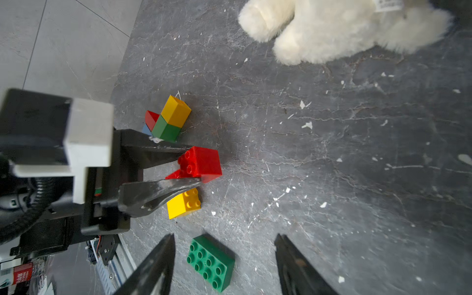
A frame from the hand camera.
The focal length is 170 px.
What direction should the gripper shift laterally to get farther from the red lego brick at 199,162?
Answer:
right
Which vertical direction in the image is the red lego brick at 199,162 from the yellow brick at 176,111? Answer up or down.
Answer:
down
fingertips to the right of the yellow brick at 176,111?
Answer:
yes
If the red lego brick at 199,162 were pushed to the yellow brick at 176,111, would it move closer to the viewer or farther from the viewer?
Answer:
farther
